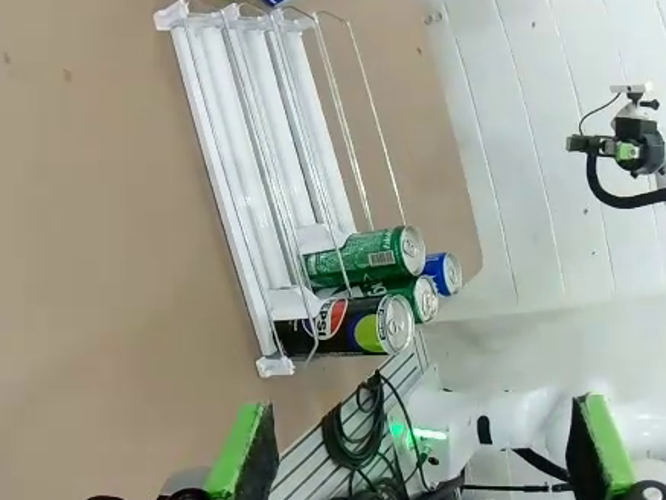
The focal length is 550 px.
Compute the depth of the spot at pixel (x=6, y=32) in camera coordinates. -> 35.8 cm.
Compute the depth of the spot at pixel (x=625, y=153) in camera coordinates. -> 70.3 cm.
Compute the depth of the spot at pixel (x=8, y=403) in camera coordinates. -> 33.6 cm.
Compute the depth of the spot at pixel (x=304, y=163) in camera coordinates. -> 64.4 cm.
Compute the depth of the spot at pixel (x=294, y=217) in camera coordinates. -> 61.5 cm.
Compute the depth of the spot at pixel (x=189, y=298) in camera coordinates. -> 49.0 cm.
